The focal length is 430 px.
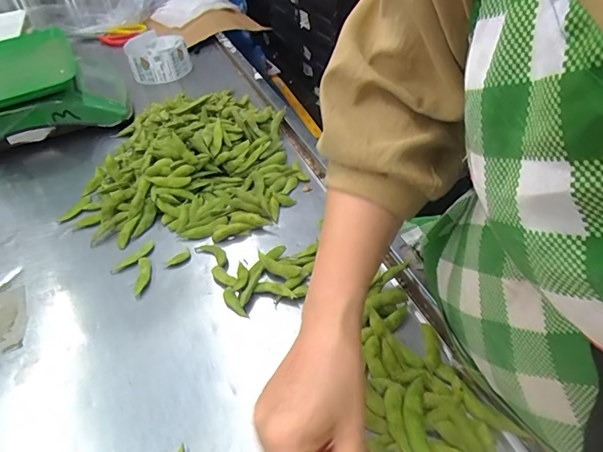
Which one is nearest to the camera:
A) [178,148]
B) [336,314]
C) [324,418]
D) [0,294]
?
[324,418]

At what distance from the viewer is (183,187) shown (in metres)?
0.612

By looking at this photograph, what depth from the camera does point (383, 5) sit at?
1.038 feet

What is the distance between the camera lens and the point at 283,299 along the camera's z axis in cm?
47.8

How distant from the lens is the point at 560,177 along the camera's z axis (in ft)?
0.530

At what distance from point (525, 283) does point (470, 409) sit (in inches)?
6.01

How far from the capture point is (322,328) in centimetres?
29.3

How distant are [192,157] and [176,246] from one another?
0.138m

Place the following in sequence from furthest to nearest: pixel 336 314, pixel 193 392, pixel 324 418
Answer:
pixel 193 392, pixel 336 314, pixel 324 418

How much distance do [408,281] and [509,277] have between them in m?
0.211

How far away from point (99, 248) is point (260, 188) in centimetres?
22.7

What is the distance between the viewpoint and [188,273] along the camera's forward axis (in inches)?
20.73

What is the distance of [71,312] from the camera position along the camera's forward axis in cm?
49.2

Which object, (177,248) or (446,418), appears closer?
(446,418)

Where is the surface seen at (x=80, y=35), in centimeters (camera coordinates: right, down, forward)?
(-55.3, -47.6, 108.5)

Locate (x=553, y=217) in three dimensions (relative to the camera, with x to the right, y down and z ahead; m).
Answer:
(0.100, -0.003, 0.172)

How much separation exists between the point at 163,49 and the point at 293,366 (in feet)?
2.599

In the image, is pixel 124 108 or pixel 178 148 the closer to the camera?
pixel 178 148

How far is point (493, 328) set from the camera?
300 mm

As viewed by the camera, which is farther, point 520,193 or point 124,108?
point 124,108

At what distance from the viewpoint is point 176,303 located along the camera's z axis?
1.608 ft

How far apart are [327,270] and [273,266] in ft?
0.665

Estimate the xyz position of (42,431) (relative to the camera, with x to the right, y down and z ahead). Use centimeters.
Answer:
(-23.7, 18.9, 39.8)
